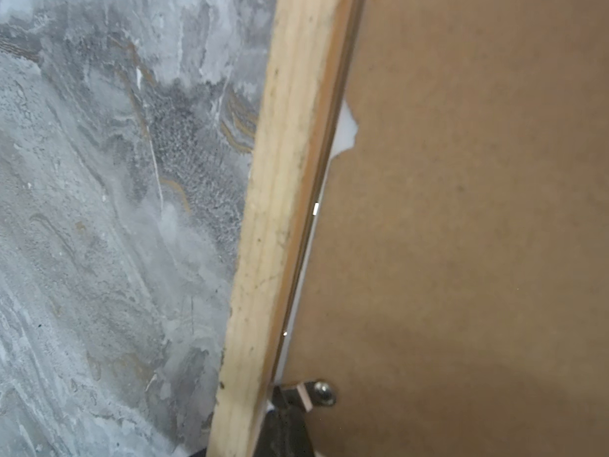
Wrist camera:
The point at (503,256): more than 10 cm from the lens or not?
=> No
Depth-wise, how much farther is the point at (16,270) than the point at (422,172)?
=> 13.2 cm
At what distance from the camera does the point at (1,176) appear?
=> 19.1 cm
